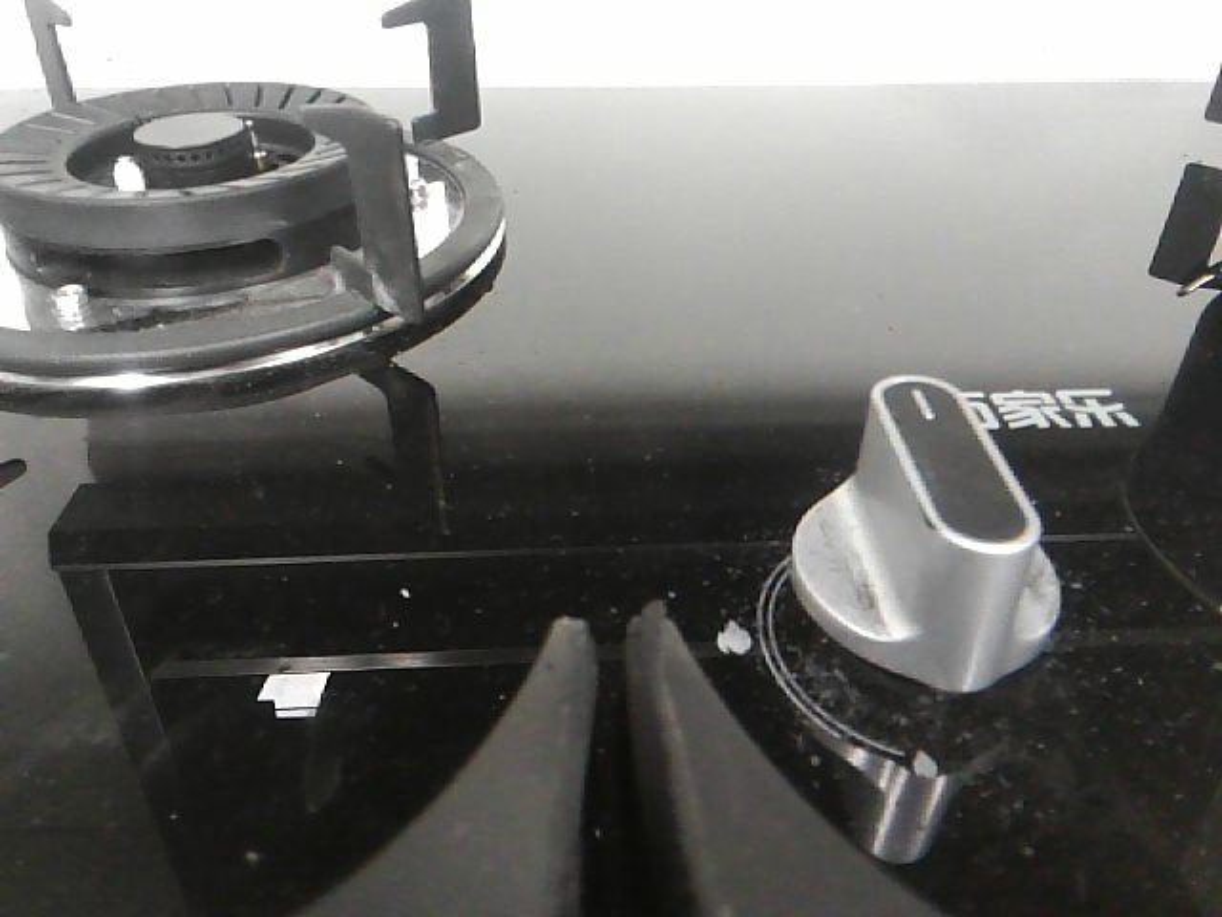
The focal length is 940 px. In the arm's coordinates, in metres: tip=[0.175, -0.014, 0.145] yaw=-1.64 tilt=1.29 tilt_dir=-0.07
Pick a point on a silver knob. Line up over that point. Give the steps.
Silver knob: pixel (923, 568)
Spot straight below the gripper: (601, 851)
Error right in the picture ≈ 0.047 m
Error up in the picture ≈ 0.027 m
Picture right, in the arm's axes = (cos(yaw), sin(yaw)) = (cos(-1.64), sin(-1.64)) = (-0.069, -0.998)
Picture up, in the arm's axes = (-sin(yaw), cos(yaw)) = (0.998, -0.069)
Move = error right · picture right + error up · picture up = 0.047 · (-0.069, -0.998) + 0.027 · (0.998, -0.069) = (0.024, -0.049) m
Target = tip + move = (0.175, -0.014) + (0.024, -0.049) = (0.199, -0.063) m
Length of the move = √(0.024² + (-0.049)²) = 0.055 m
Already lined up (within 0.02 m)? 0.055 ≥ 0.02, so no
